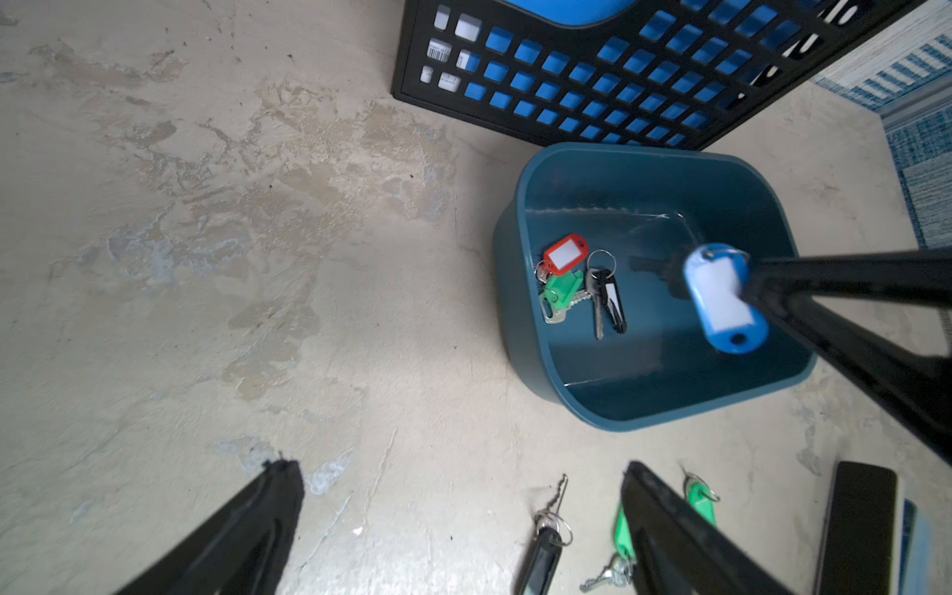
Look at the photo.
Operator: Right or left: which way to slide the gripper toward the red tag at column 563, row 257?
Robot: right
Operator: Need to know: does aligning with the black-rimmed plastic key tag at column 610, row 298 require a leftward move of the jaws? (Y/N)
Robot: N
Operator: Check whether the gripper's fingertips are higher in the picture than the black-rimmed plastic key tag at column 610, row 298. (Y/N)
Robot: N
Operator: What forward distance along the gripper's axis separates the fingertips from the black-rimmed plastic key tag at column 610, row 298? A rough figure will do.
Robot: 0.17 metres
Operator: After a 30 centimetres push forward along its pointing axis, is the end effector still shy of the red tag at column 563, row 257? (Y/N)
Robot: N
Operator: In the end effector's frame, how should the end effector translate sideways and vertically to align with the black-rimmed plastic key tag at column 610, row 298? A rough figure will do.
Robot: 0.12 metres right; 0.04 metres down
